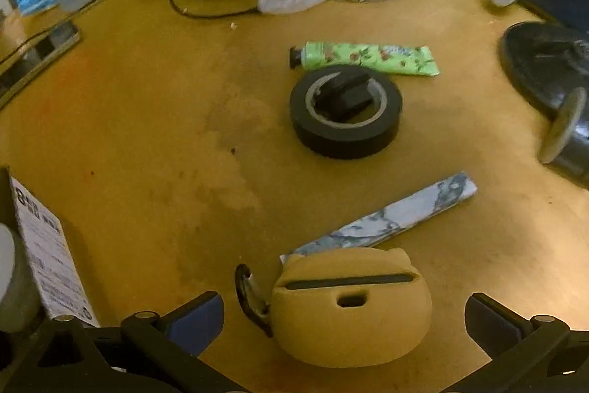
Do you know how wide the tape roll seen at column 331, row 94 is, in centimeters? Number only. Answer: 6.9
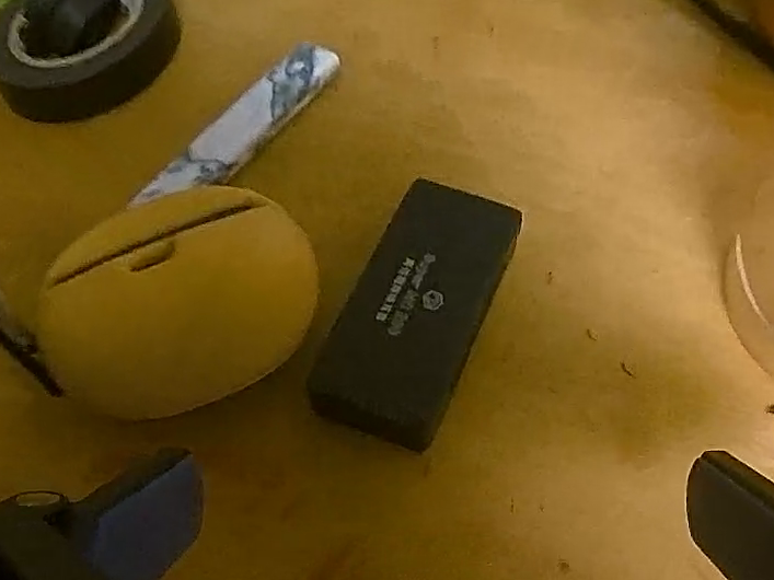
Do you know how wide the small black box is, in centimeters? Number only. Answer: 3.2
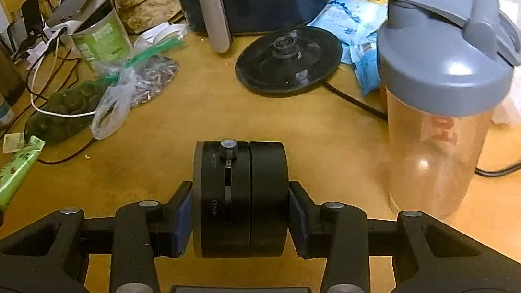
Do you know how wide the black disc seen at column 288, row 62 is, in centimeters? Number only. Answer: 14.4
